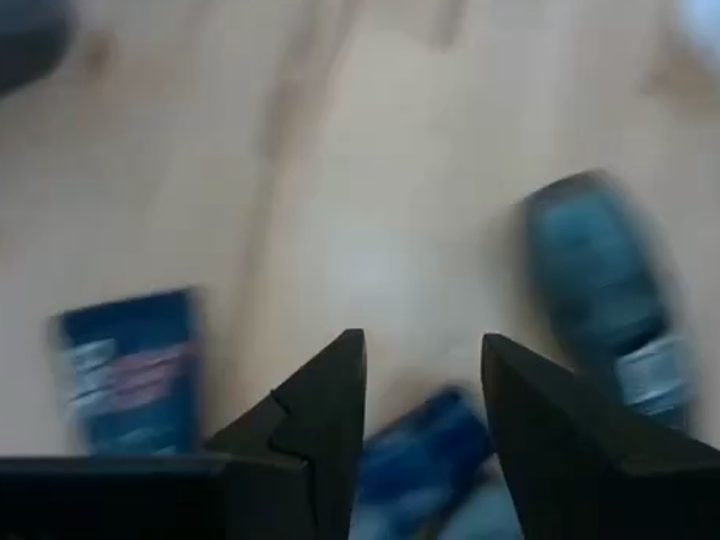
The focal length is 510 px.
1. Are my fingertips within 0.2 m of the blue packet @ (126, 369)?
Yep
